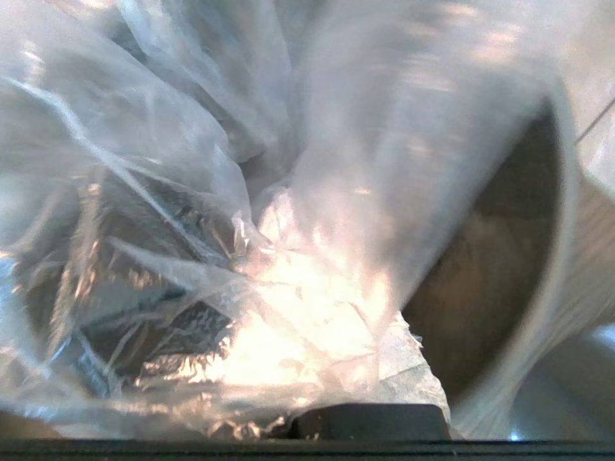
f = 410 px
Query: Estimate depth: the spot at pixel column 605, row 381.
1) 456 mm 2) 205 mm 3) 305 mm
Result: 1)
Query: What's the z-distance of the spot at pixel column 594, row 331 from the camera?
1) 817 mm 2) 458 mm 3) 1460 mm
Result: 2)
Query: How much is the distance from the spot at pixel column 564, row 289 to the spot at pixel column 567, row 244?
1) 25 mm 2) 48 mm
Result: 2)
